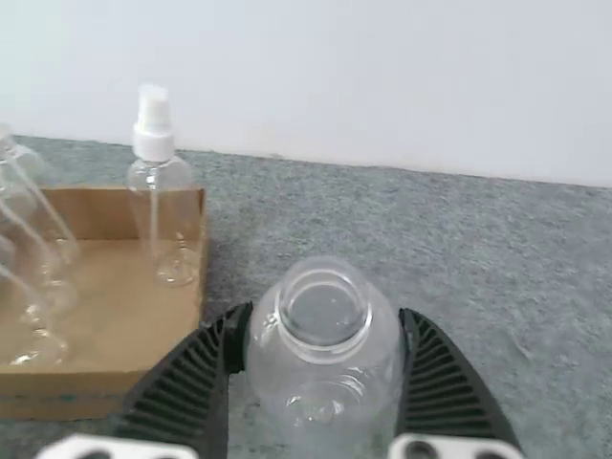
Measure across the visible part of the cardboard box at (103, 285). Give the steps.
Physical size: about 17.3 cm
Edges: (101, 416), (106, 188)
Size in the image = sqrt((106 - 101)^2 + (416 - 188)^2) = 228 px
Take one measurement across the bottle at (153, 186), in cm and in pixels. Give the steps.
Physical size: about 4.3 cm
Edges: (130, 193), (192, 177)
Size in the image = sqrt((192 - 130)^2 + (193 - 177)^2) = 64 px
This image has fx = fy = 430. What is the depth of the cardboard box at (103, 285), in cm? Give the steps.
Depth = focal length * physical size / size in the image = 430 * 17.3 / 228 = 32.6 cm
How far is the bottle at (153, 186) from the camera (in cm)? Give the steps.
Depth = focal length * physical size / size in the image = 430 * 4.3 / 64 = 28.9 cm
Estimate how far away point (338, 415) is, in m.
0.117
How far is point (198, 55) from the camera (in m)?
0.450
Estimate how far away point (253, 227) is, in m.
0.416
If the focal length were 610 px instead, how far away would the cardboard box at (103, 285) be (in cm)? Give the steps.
Depth = focal length * physical size / size in the image = 610 * 17.3 / 228 = 46.3 cm
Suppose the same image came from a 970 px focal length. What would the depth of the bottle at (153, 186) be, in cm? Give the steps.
Depth = focal length * physical size / size in the image = 970 * 4.3 / 64 = 65.2 cm
